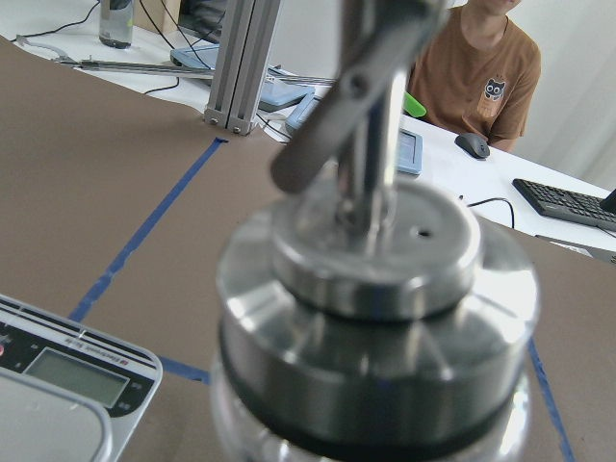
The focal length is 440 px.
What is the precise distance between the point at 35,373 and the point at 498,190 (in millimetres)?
990

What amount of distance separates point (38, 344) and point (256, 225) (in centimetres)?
20.2

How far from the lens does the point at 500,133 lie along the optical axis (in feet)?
4.720

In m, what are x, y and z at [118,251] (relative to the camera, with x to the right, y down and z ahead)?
(-0.161, 0.019, 0.378)

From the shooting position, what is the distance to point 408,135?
3.446 feet

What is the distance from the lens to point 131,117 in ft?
1.846

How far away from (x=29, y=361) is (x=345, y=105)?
0.828 feet

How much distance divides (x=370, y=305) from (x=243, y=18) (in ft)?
1.643

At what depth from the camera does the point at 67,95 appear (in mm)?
561

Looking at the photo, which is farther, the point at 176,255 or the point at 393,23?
the point at 176,255

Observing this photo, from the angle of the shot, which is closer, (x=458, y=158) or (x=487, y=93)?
(x=458, y=158)

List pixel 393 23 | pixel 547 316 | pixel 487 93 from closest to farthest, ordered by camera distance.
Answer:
pixel 393 23, pixel 547 316, pixel 487 93

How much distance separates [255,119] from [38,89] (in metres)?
0.270

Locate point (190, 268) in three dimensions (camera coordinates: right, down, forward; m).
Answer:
(-0.104, 0.034, 0.390)

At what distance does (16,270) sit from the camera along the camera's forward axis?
33.1 centimetres

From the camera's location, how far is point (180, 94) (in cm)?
89.1

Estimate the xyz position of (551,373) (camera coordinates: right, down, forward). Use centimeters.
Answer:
(23.5, 14.0, 43.0)

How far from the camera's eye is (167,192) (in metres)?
0.465

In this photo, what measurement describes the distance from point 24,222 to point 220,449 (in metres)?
0.251

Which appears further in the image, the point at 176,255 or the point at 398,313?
the point at 176,255

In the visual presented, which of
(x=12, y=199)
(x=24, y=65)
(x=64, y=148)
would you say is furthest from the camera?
(x=24, y=65)

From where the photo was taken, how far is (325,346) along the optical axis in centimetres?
11.3

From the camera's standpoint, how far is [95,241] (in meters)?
0.379
